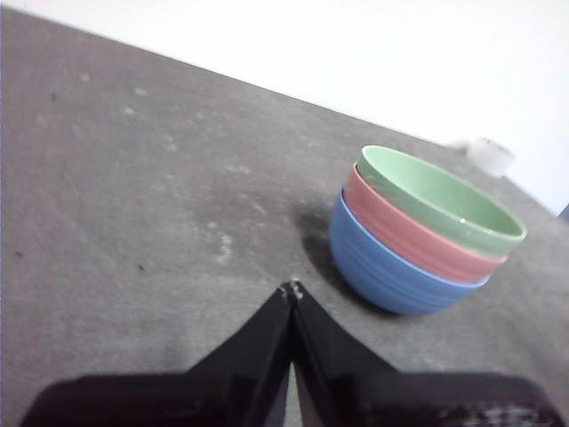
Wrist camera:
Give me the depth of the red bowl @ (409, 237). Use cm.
29.2 cm or so.
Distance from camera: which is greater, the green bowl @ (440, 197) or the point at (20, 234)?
The green bowl @ (440, 197) is the more distant one.
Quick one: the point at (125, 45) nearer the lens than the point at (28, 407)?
No.
